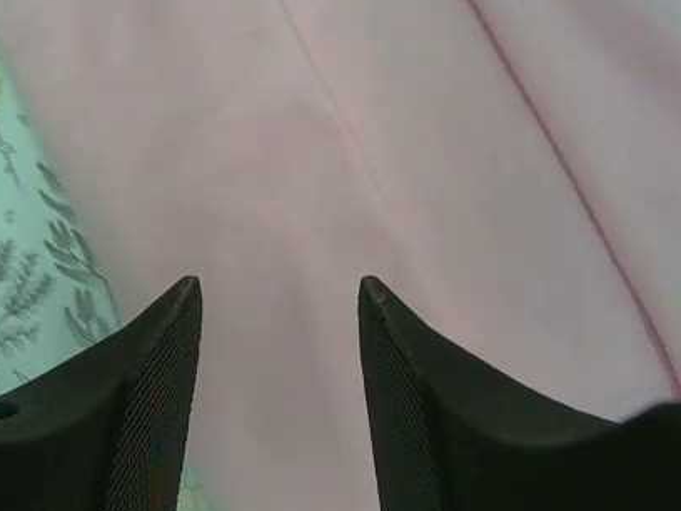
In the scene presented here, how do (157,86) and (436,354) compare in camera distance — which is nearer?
(436,354)

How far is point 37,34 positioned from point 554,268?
0.212m

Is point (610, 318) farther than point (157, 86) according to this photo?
Yes

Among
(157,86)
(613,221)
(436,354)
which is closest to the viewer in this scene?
(436,354)

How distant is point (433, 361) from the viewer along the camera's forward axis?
0.323 feet

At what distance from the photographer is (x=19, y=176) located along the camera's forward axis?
0.230 meters

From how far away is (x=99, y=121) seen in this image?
232mm

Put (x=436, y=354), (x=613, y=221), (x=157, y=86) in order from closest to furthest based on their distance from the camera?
(x=436, y=354) < (x=157, y=86) < (x=613, y=221)

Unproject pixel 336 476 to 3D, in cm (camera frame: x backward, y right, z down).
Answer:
(-24.8, -0.2, 8.1)

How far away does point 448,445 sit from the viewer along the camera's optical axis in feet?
0.227

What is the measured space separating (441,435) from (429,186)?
18.1 cm

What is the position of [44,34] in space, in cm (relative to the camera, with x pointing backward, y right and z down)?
(-22.8, -11.0, -8.2)

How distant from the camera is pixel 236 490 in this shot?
245mm

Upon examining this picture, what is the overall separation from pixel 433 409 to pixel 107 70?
7.86 inches

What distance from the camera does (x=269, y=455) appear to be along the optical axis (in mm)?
245

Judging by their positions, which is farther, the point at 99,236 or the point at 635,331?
the point at 635,331

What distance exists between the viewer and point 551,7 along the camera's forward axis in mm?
246

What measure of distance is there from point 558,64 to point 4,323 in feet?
0.743

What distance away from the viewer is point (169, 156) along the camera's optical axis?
236 mm

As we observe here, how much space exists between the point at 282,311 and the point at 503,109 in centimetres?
11.1

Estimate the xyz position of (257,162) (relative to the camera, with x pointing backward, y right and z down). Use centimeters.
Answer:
(-23.9, -3.1, -3.4)

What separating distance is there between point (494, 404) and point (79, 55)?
8.22 inches

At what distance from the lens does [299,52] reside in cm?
23.8
